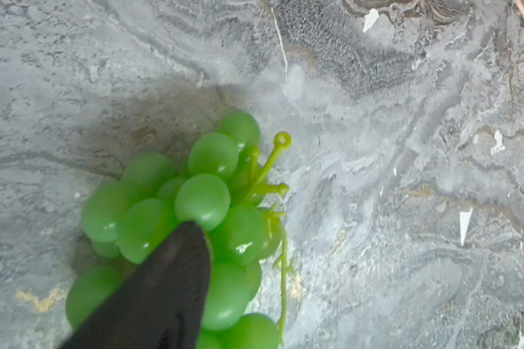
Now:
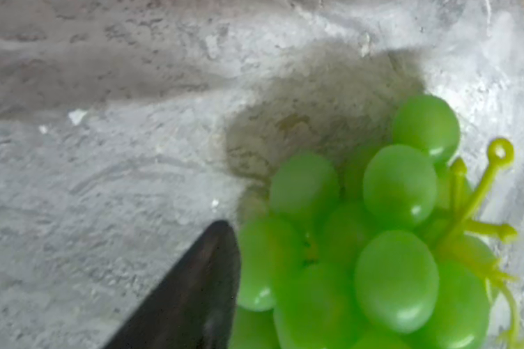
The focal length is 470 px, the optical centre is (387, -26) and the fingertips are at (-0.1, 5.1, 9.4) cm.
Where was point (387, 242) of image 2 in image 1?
[198, 179]
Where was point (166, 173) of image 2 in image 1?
[44, 166]
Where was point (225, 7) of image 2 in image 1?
[106, 47]
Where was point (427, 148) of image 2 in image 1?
[235, 139]
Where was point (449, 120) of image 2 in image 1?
[253, 127]
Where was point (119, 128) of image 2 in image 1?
[16, 127]
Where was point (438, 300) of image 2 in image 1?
[228, 212]
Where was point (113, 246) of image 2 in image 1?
out of view
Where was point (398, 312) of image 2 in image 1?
[200, 214]
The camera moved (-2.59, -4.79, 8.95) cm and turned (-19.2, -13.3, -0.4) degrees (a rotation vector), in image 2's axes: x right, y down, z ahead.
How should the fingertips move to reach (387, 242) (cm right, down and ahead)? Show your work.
Match in image 1: (198, 179)
Lens distortion: small
Corrected for the turn = (198, 179) rotated by (19.2, 13.3, 0.4) degrees = (325, 2)
Parallax in y = 2 - 242 = -240 px
Pixels from centre = 2 - (-26) = 28 px
Depth = (focal length × move down - pixels from centre × move ahead) / parallax = (470 × (-4.79) - 28 × 8.95) / (-240) = (-2251.3 - 250.6) / (-240) = -2501.9 / (-240) = 10.4 cm
Right of the camera ≈ 0.0 cm
Down from the camera ≈ 5.5 cm
From the fingertips = (right, down, depth) - fingertips = (0.0, 5.5, 10.4) - (-0.1, 5.1, 9.4) = (0.1, 0.4, 1.0) cm
Between the fingers? maybe
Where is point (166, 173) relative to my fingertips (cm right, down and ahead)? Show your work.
Match in image 1: (44, 166)
Lens distortion: small
Corrected for the turn = (44, 166) rotated by (19.2, 13.3, 0.4) degrees = (205, -15)
Parallax in y = -15 - 173 = -188 px
Pixels from centre = -15 - (-26) = 11 px
Depth = (focal length × move down - pixels from centre × move ahead) / parallax = (470 × (-4.79) - 11 × 8.95) / (-188) = (-2251.3 - 98.45) / (-188) = -2349.75 / (-188) = 12.5 cm
Right of the camera ≈ -5.9 cm
Down from the camera ≈ 4.9 cm
From the fingertips = (right, down, depth) - fingertips = (-5.9, 4.9, 12.5) - (-0.1, 5.1, 9.4) = (-5.8, -0.2, 3.1) cm
Between the fingers? no
